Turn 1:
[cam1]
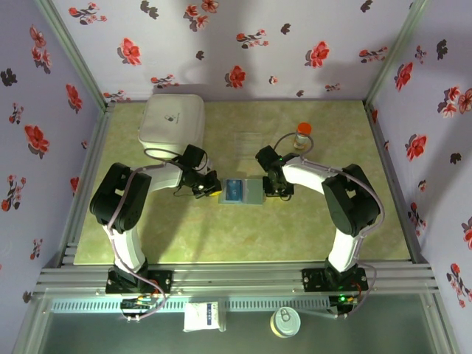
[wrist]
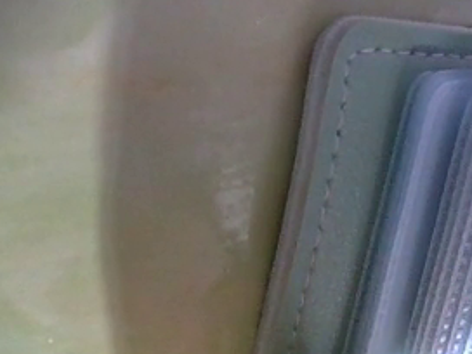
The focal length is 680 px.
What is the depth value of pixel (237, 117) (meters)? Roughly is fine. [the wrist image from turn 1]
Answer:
0.07 m
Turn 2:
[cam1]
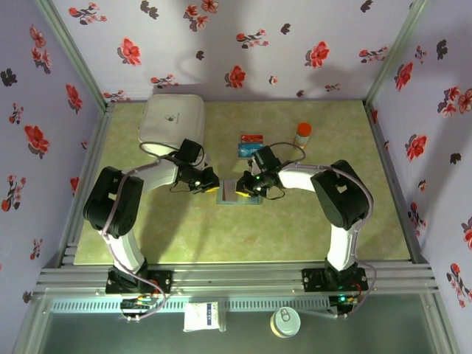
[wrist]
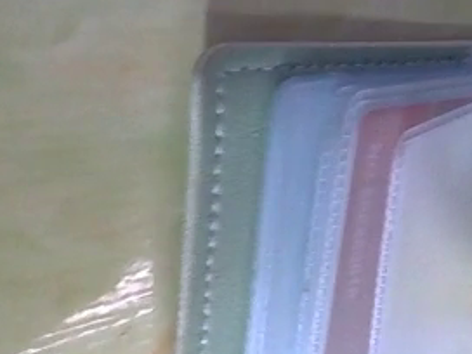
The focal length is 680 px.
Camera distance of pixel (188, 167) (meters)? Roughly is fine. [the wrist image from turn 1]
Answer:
0.07 m
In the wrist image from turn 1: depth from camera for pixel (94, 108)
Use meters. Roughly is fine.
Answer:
0.07 m
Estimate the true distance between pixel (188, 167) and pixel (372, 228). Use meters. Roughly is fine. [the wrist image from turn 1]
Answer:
0.03 m
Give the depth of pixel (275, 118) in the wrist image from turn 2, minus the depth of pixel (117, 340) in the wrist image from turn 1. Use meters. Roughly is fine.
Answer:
0.03 m
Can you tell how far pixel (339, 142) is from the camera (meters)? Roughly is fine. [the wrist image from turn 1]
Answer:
0.08 m
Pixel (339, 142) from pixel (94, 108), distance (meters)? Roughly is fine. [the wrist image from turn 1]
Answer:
0.03 m
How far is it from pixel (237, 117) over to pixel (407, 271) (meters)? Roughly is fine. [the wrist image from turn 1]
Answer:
0.03 m
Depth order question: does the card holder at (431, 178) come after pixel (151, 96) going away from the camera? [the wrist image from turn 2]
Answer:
yep
